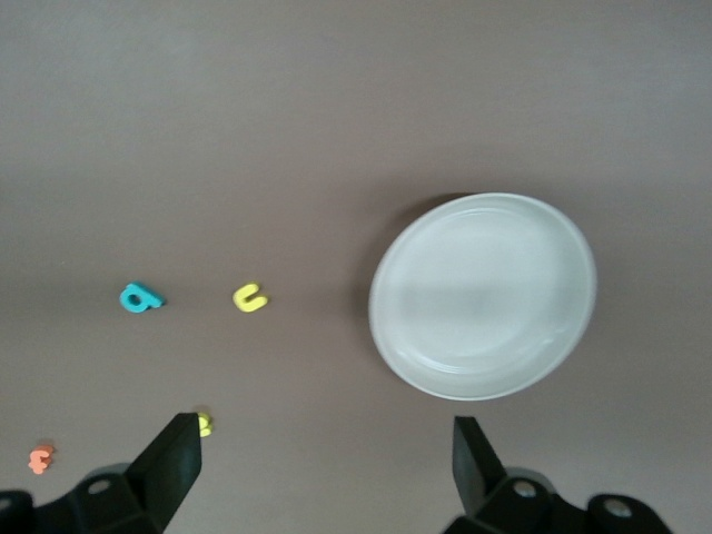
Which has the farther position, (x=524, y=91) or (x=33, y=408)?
(x=33, y=408)

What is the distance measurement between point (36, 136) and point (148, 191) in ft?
0.302

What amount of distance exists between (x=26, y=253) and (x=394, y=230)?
0.318 m

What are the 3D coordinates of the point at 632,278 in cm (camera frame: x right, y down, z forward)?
(25.7, 0.9, 40.1)

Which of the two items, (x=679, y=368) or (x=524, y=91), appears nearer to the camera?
(x=524, y=91)

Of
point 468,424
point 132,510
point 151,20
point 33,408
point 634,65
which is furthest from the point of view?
point 33,408

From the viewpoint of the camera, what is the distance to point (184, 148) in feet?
1.132

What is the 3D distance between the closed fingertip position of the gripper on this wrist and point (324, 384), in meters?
0.267

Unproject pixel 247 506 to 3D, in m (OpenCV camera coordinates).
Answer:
(-0.123, 0.264, 0.473)

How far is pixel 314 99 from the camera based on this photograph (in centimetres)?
33.7

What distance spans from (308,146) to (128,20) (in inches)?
6.20

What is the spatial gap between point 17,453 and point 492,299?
49.8 centimetres

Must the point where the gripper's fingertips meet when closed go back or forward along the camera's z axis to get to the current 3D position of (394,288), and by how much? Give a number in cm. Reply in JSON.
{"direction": "forward", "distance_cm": 22.1}

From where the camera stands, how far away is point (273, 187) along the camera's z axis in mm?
359

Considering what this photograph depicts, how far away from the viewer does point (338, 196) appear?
364 mm

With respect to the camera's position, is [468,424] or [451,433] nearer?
[468,424]

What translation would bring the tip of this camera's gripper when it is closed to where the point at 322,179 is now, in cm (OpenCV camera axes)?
(-2.0, -13.4, 19.5)

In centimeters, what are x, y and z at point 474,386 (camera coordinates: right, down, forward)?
(11.2, 11.4, 41.6)

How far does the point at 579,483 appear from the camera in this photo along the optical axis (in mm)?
480

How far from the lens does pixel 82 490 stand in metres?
0.102

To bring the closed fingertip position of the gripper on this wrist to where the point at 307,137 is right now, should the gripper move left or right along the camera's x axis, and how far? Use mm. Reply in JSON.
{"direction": "left", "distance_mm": 30}

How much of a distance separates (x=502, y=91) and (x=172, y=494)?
1.130ft

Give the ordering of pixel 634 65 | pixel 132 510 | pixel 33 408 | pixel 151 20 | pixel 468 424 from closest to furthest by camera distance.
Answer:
pixel 132 510, pixel 468 424, pixel 151 20, pixel 634 65, pixel 33 408

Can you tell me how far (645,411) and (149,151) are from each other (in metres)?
0.543

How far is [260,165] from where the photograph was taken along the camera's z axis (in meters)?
0.352

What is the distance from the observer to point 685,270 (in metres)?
0.401

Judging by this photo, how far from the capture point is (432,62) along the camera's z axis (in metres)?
0.333
